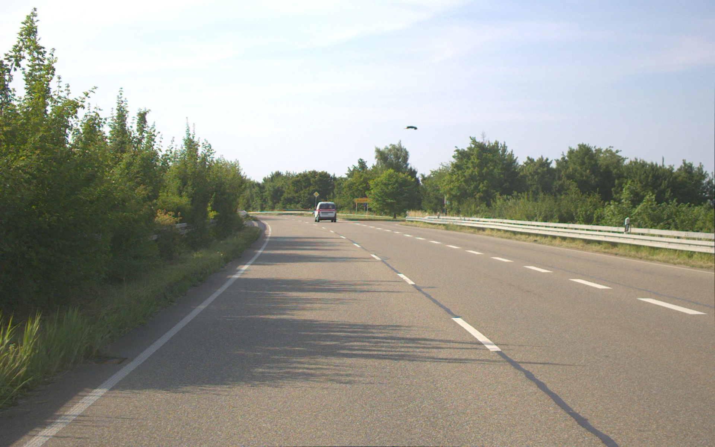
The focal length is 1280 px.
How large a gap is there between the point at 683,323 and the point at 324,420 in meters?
9.70

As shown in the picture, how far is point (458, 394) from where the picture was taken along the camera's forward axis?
10.7 meters

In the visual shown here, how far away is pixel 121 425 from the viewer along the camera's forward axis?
29.7 feet

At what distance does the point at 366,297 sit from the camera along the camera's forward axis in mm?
21878

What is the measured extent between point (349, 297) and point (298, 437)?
1313 centimetres

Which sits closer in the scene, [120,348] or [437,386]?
[437,386]

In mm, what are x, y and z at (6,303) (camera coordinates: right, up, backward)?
(-3699, -894, -13528)

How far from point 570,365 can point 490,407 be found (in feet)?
9.65

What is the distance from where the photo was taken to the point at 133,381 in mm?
11223

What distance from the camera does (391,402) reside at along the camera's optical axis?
10.3 meters

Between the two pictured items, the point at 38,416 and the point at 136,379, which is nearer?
the point at 38,416

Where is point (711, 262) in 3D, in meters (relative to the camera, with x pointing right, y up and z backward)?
(9.70, -1.17, -34.73)

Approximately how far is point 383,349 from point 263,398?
12.2 ft

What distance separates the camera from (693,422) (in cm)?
948

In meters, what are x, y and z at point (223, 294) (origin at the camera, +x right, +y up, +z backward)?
(-2.30, -1.30, -22.30)

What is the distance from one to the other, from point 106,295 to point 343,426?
10222 millimetres

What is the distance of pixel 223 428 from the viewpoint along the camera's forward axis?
29.4 feet

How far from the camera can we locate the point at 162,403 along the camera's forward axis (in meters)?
9.99

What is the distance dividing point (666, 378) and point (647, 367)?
2.76 feet

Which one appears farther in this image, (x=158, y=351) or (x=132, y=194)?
(x=132, y=194)

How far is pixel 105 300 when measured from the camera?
58.3ft

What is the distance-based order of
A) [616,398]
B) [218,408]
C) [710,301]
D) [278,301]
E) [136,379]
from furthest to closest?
[710,301] > [278,301] > [136,379] > [616,398] > [218,408]

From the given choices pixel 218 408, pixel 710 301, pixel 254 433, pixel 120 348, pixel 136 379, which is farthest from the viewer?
pixel 710 301
